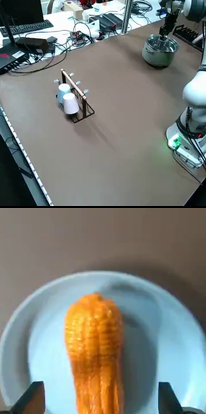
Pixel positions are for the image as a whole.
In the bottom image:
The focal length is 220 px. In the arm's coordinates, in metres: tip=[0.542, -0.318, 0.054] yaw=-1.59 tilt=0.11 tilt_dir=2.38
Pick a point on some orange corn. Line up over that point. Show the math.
Orange corn: pixel (96, 365)
Spot straight below the gripper: (103, 381)
Gap right in the image ~ -0.005 m
Gap up in the image ~ 0.013 m
Image right, in the arm's axes = (cos(yaw), sin(yaw)) = (cos(-1.59), sin(-1.59)) = (-0.019, -1.000)
Image up, in the arm's axes = (-sin(yaw), cos(yaw)) = (1.000, -0.019)
Move = gap right * image right + gap up * image up = -0.005 * (-0.019, -1.000) + 0.013 * (1.000, -0.019) = (0.013, 0.005) m
Goal = tip + move = (0.542, -0.318) + (0.013, 0.005) = (0.555, -0.313) m
Distance to move = sqrt(0.013**2 + 0.005**2) = 0.014 m
Already lined up (within 0.02 m)? 0.014 < 0.02, so yes
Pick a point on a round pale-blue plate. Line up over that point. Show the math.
Round pale-blue plate: pixel (177, 353)
Spot straight below the gripper: (103, 381)
Gap right in the image ~ 0.059 m
Gap up in the image ~ 0.007 m
Image right, in the arm's axes = (cos(yaw), sin(yaw)) = (cos(-1.59), sin(-1.59)) = (-0.019, -1.000)
Image up, in the arm's axes = (-sin(yaw), cos(yaw)) = (1.000, -0.019)
Move = gap right * image right + gap up * image up = 0.059 * (-0.019, -1.000) + 0.007 * (1.000, -0.019) = (0.006, -0.059) m
Goal = tip + move = (0.542, -0.318) + (0.006, -0.059) = (0.548, -0.377) m
Distance to move = sqrt(0.006**2 + (-0.059)**2) = 0.059 m
Already lined up (within 0.02 m)? 0.059 >= 0.02, so no
